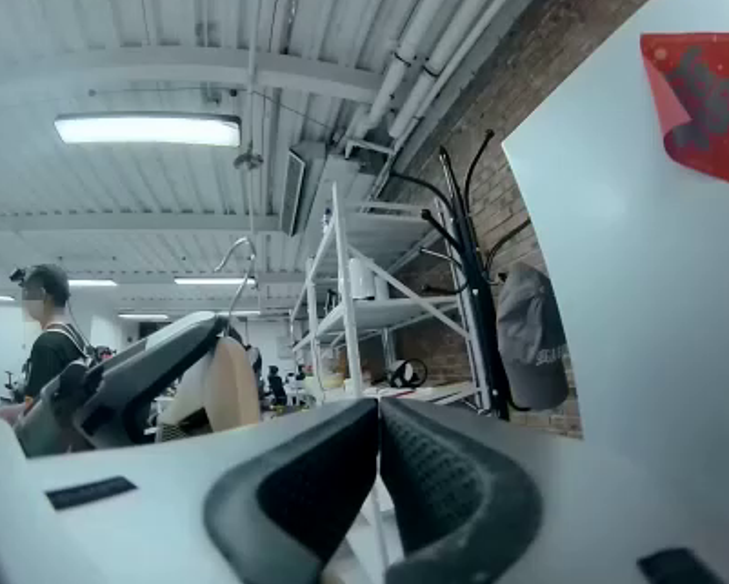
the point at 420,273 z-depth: 186.6 cm
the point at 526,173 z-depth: 35.9 cm
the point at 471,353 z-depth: 125.3 cm
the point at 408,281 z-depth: 203.9 cm
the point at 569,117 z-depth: 27.1 cm
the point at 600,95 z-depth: 22.2 cm
